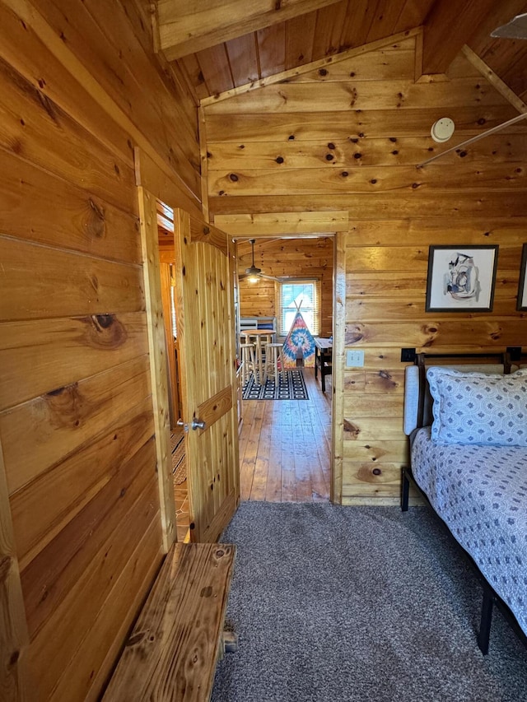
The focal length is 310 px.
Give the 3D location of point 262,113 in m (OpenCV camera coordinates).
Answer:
(-0.01, -1.58, 2.08)

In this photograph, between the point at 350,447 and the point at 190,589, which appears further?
the point at 350,447

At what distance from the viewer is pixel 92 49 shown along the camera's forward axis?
37.2 inches

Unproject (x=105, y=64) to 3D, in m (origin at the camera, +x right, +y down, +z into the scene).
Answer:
(-0.51, -0.93, 1.01)

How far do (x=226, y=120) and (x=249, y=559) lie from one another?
2.84 m

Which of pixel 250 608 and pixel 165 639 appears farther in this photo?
pixel 250 608

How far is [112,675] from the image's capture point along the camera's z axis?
928 mm

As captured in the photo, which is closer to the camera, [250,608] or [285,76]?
[250,608]

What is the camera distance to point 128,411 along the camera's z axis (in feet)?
3.64

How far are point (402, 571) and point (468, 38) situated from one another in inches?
119

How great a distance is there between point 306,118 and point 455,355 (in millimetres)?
1922

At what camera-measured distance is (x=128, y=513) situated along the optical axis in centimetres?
109

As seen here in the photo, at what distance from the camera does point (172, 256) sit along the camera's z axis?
349cm

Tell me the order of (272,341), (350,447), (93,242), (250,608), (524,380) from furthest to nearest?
(272,341), (350,447), (524,380), (250,608), (93,242)

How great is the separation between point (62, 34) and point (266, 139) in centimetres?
154

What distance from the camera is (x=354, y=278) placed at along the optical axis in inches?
87.0

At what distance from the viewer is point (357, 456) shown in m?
2.39

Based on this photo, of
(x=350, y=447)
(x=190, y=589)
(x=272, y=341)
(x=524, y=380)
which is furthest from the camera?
(x=272, y=341)

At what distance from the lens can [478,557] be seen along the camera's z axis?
143 cm

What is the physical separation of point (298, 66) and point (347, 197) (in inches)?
34.1

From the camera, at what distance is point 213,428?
194cm

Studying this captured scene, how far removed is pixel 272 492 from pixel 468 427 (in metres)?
1.55

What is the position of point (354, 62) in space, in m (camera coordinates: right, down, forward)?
(0.59, -1.87, 2.03)
